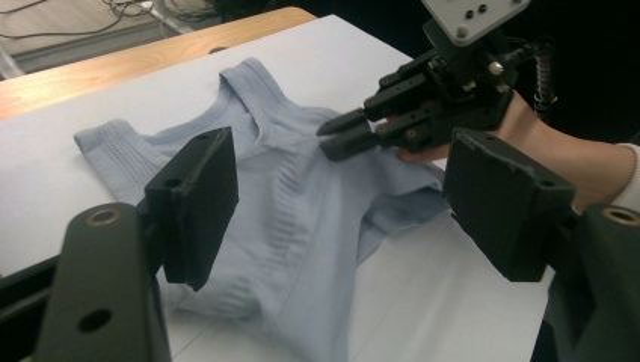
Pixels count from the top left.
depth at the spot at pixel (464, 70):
21.8 cm
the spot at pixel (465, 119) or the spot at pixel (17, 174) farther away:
The spot at pixel (17, 174)
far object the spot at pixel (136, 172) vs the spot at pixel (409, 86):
The spot at pixel (136, 172)
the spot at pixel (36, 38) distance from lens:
147.5 cm
